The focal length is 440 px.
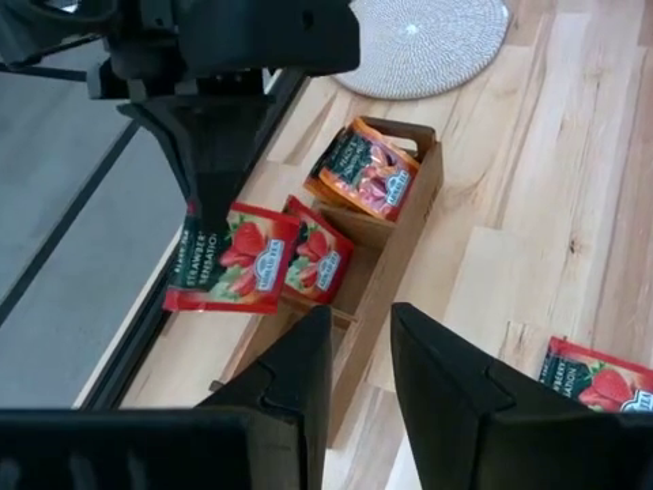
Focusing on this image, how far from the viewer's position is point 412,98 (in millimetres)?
443

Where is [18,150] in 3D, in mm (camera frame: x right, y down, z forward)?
(-1524, -468, 2155)

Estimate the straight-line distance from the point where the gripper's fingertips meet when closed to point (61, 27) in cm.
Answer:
15.8

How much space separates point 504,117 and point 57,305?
1.69 m

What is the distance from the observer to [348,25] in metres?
0.17

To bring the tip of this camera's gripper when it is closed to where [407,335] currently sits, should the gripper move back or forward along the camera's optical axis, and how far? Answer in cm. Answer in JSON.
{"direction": "back", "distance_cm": 2.2}

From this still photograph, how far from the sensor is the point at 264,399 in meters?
0.06

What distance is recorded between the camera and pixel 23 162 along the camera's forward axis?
2.09 m

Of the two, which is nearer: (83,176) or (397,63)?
(397,63)

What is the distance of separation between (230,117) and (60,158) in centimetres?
219.4

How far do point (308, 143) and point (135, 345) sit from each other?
25.2cm

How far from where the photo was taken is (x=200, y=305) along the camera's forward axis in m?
0.25

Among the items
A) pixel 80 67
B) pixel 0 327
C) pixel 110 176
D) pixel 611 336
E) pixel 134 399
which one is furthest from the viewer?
pixel 80 67

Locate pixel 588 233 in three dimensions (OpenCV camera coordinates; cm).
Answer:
(19.7, -0.9, 33.1)

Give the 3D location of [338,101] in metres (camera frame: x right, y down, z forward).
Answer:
(0.012, -0.153, 0.473)

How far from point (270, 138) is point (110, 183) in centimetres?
162.3

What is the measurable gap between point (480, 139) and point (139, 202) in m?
1.61

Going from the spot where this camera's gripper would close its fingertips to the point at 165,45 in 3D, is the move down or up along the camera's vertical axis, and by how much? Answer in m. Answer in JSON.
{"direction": "up", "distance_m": 0.110}

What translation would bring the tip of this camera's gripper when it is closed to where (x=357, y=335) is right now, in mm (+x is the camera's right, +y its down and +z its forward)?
(11, 40, 183)

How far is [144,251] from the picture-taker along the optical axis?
5.254 ft

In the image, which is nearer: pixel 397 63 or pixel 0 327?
pixel 397 63

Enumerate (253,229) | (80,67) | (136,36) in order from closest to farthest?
(136,36) → (253,229) → (80,67)

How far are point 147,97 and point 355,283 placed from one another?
20.8cm

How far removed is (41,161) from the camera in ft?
6.76

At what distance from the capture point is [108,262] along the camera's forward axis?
1630 millimetres

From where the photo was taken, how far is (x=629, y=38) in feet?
1.34

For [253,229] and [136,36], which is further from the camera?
[253,229]
